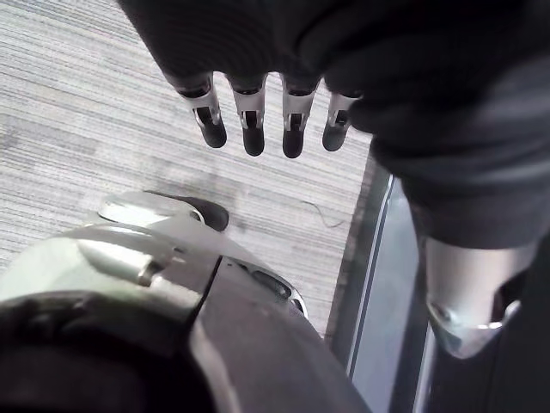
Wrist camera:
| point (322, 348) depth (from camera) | 9.9 cm |
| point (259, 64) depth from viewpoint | 8.2 cm |
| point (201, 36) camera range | 7.2 cm |
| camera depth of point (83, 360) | 4.9 cm |
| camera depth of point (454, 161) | 6.0 cm |
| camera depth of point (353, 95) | 6.9 cm |
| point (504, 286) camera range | 7.7 cm |
